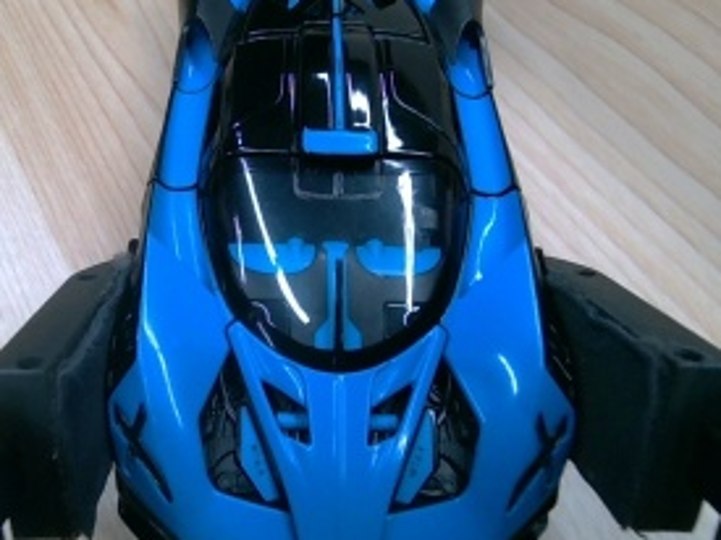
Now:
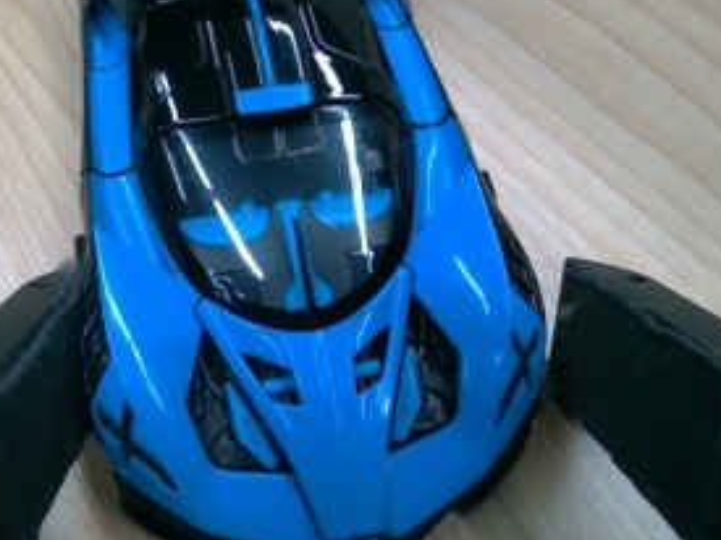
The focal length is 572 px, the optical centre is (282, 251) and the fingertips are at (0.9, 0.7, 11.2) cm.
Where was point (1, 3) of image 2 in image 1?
[100, 12]
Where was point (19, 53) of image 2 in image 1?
[119, 60]
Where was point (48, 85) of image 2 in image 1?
[146, 91]
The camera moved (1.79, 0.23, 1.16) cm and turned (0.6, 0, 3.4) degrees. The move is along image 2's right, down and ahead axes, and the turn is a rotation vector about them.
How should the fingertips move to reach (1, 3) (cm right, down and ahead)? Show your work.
Same point in image 1: (100, 12)
Lens distortion: small
Corrected for the turn = (100, 12) rotated by (-0.6, 0, -3.4) degrees = (87, 30)
Parallax in x = 87 - 1 = 86 px
Pixels from centre = 87 - 282 = -195 px
Depth = (focal length * move right - pixels from centre * move ahead) / parallax = (572 * 1.79 - (-195) * 1.16) / 86 = (1023.88 - (-226.2)) / 86 = 1250.08 / 86 = 14.5 cm
Right of the camera = (x - centre x) * depth / focal length = (1 - 282) * 14.5 / 572 = -7.1 cm
Down from the camera = (y - centre y) * depth / focal length = (3 - 251) * 14.5 / 572 = -6.3 cm
From the fingertips = (right, down, depth) - fingertips = (-7.1, -6.3, 14.5) - (0.9, 0.7, 11.2) = (-8.0, -7.0, 3.3) cm
Between the fingers? no
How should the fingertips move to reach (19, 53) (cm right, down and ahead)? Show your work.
Same point in image 1: (119, 60)
Lens distortion: small
Corrected for the turn = (119, 60) rotated by (-0.6, 0, -3.4) degrees = (109, 77)
Parallax in x = 109 - 19 = 90 px
Pixels from centre = 109 - 282 = -173 px
Depth = (focal length * move right - pixels from centre * move ahead) / parallax = (572 * 1.79 - (-173) * 1.16) / 90 = (1023.88 - (-200.68)) / 90 = 1224.56 / 90 = 13.6 cm
Right of the camera = (x - centre x) * depth / focal length = (19 - 282) * 13.6 / 572 = -6.3 cm
Down from the camera = (y - centre y) * depth / focal length = (53 - 251) * 13.6 / 572 = -4.7 cm
From the fingertips = (right, down, depth) - fingertips = (-6.3, -4.7, 13.6) - (0.9, 0.7, 11.2) = (-7.2, -5.4, 2.4) cm
Between the fingers? no
